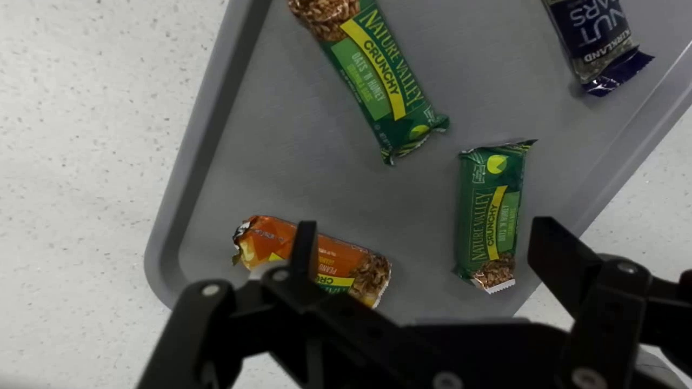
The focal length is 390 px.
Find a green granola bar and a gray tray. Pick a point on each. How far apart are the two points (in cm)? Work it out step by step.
Green granola bar: at (491, 163), depth ≈ 27.3 cm
Gray tray: at (279, 154), depth ≈ 27.7 cm
Offset across the image ≈ 14.7 cm
Depth offset = 27.7 − 27.3 = 0.4 cm
Straight-line distance = √(offset across the image² + depth offset²) = √(14.7² + 0.4²) = 14.7 cm
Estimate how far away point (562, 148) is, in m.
0.298
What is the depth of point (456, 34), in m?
0.253
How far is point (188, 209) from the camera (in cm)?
28.3
